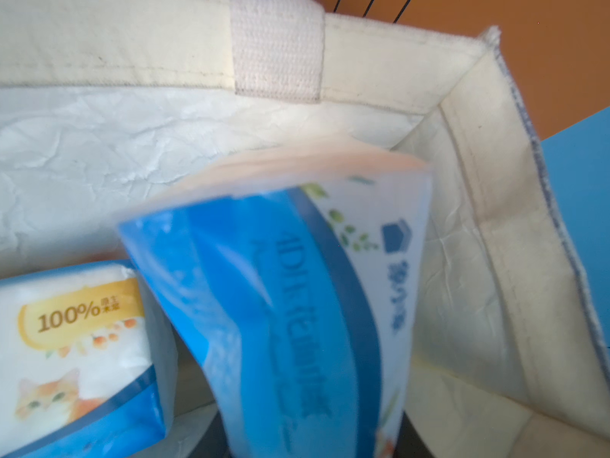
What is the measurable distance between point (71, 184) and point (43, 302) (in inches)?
2.07

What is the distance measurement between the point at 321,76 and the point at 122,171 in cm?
11.0

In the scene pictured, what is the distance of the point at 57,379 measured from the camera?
4.47 inches

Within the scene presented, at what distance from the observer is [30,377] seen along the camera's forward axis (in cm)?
11.0

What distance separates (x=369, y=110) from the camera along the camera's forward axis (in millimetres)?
127

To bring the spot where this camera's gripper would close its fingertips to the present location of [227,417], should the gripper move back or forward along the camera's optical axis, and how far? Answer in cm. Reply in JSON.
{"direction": "back", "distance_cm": 3.6}

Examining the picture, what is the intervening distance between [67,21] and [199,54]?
4.0cm

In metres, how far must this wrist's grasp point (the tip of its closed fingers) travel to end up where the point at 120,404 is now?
0.09

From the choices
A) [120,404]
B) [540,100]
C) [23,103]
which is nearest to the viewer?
[23,103]

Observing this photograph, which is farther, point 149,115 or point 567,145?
point 567,145

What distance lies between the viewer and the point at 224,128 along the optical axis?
13.1 cm

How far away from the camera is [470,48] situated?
0.10 m

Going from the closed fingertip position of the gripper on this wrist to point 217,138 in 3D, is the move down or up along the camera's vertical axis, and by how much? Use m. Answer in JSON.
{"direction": "up", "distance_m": 0.093}

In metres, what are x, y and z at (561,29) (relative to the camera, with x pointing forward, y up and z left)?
(0.225, 0.171, -0.235)

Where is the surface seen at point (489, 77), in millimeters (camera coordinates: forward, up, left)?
(108, 61, -80)

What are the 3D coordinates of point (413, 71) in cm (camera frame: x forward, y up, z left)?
(11.1, 6.5, -4.8)

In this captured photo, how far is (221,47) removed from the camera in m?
0.10

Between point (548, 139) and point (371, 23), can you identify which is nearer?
point (371, 23)

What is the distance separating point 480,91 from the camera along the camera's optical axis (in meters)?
0.11

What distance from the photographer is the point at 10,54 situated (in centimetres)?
8.5

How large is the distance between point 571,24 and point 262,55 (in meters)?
0.30

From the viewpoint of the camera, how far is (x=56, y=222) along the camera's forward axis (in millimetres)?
141

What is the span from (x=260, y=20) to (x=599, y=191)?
1.302 ft

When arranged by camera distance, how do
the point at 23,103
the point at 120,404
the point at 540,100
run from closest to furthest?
the point at 23,103 < the point at 120,404 < the point at 540,100

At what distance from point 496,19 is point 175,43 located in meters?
0.31

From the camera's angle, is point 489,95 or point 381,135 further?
point 381,135

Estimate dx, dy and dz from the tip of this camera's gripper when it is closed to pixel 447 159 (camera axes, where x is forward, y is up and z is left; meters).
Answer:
(0.024, 0.080, -0.065)
